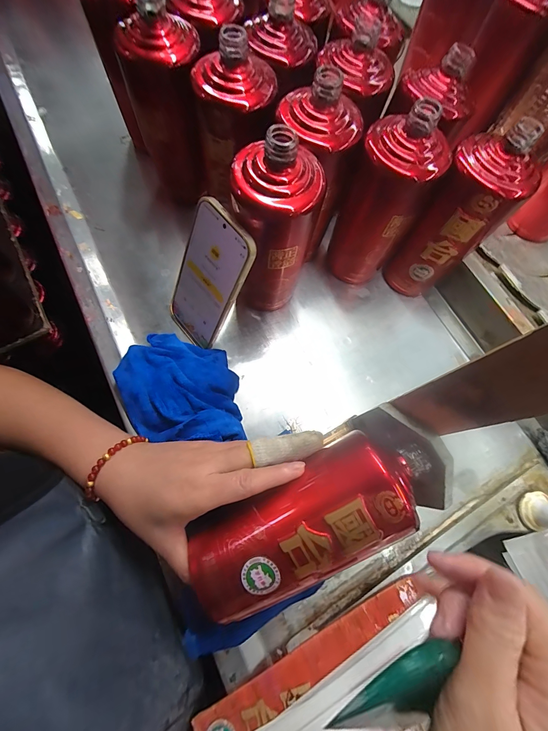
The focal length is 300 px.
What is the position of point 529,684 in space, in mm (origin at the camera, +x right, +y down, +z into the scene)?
(112, 140, 134)

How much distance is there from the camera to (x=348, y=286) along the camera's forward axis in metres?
0.43

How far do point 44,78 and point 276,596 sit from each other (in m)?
0.99

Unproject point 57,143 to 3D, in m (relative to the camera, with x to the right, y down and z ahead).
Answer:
(-0.569, -0.583, 0.801)

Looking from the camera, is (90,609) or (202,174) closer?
(90,609)

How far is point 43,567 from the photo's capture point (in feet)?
0.64

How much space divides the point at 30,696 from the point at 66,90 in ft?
3.22

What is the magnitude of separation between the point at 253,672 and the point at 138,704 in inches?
4.47

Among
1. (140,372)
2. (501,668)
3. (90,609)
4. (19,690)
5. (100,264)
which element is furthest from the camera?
(100,264)

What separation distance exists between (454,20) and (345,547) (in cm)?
62.1

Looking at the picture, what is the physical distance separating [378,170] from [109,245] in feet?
1.16

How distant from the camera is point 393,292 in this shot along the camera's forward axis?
427 mm

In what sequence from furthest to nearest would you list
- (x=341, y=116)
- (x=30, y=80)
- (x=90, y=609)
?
(x=30, y=80), (x=341, y=116), (x=90, y=609)

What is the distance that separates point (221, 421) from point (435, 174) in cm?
31.0

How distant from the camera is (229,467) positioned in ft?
0.78

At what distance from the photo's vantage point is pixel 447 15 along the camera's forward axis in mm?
385

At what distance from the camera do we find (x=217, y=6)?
0.31m

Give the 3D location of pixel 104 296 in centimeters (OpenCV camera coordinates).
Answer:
(-21.3, -8.7, 38.2)

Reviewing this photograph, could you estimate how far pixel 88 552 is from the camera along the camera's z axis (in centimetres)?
22.5

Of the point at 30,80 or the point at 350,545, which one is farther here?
the point at 30,80

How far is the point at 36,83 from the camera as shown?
63.5 cm

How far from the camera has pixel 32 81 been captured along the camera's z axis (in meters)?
0.63

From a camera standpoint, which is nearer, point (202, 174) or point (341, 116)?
point (341, 116)
